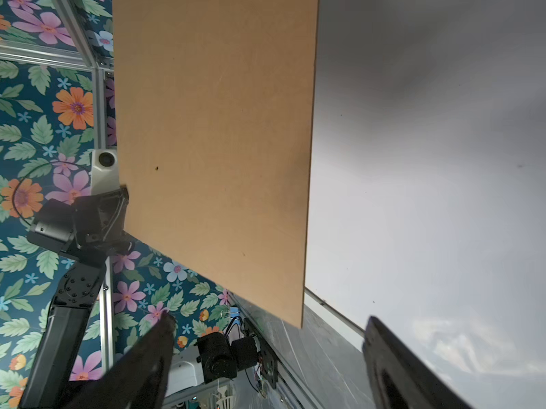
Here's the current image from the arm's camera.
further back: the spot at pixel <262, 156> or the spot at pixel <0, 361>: The spot at pixel <0, 361>
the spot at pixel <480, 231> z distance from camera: 158 millimeters
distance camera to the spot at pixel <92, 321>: 705 millimeters
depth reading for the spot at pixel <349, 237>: 273 millimeters
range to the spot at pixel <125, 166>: 288 millimeters
